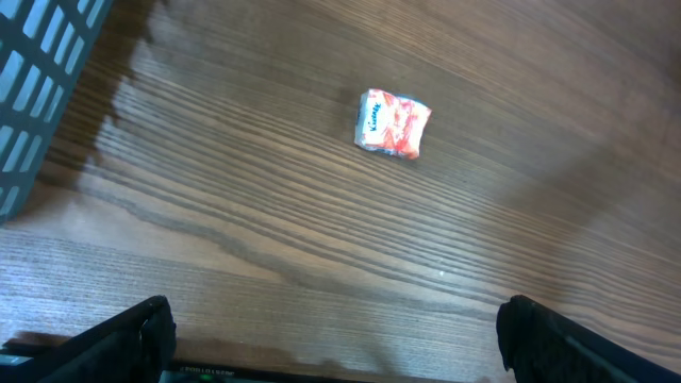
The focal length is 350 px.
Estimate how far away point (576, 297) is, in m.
0.45
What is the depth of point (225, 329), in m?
0.31
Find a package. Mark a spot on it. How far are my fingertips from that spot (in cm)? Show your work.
Where the fingertips would meet: at (337, 314), depth ≈ 9.5 cm
Package: at (394, 116), depth ≈ 33.4 cm
Ahead = object depth − fingertip depth = 33.4 − 9.5 = 23.9 cm
Right of the fingertips ≈ 5.3 cm
Down from the fingertips ≈ -10.7 cm
Total distance = √(ahead² + right² + down²) = √(23.9² + 5.3² + (-10.7)²) = 26.7 cm
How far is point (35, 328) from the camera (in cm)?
27.0
